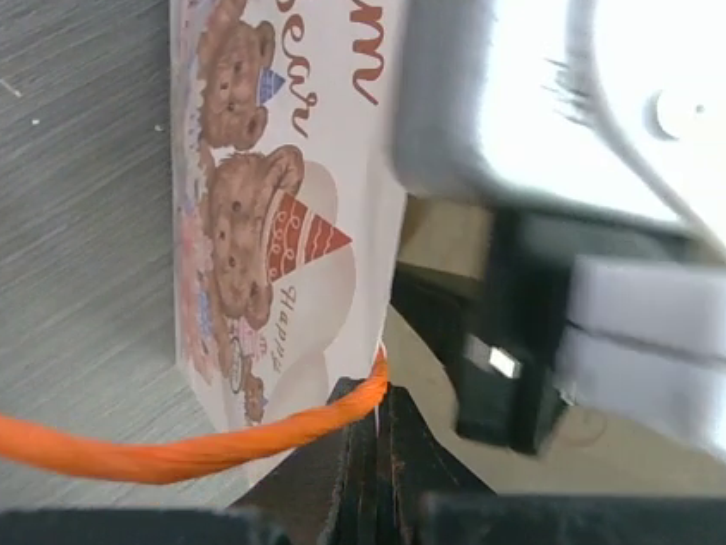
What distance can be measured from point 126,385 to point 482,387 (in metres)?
0.278

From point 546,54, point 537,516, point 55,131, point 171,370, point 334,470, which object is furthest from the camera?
point 171,370

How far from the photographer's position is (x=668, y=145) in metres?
0.069

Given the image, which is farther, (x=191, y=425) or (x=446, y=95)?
(x=191, y=425)

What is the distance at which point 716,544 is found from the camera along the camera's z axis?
0.104 ft

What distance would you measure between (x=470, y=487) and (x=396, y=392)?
4.7cm

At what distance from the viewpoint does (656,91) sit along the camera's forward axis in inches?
2.65

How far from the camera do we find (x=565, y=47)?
65 millimetres

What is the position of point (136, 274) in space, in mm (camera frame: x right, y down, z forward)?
(-117, 1, 355)

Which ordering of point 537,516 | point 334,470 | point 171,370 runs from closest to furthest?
point 537,516 < point 334,470 < point 171,370

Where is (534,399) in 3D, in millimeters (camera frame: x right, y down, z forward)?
(32, 23, 122)

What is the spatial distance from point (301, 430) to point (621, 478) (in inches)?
6.08

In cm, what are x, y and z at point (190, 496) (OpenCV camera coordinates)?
(-9.8, 12.7, 37.8)

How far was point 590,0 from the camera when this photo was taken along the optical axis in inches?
2.52

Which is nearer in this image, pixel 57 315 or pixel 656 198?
pixel 656 198

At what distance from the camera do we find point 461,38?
67 millimetres

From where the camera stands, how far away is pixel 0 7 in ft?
1.058

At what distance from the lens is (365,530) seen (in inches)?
2.97

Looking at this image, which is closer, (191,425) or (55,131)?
(55,131)

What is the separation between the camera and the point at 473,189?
69 mm

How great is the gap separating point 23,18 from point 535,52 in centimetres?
32.9

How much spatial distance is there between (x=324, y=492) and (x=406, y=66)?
5.2cm
